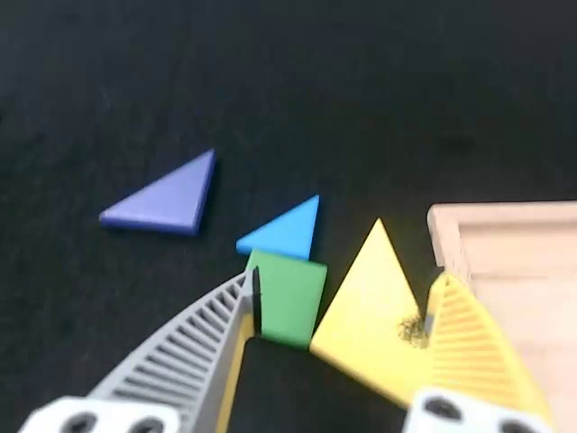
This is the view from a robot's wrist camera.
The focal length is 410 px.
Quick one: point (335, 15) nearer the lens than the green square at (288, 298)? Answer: No
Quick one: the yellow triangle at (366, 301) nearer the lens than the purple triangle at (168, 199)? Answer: Yes
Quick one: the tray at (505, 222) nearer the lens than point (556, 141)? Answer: Yes
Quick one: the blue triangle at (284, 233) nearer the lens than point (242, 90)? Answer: Yes
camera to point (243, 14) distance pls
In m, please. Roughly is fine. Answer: 0.27 meters
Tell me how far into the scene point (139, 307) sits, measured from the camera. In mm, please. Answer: 179 millimeters
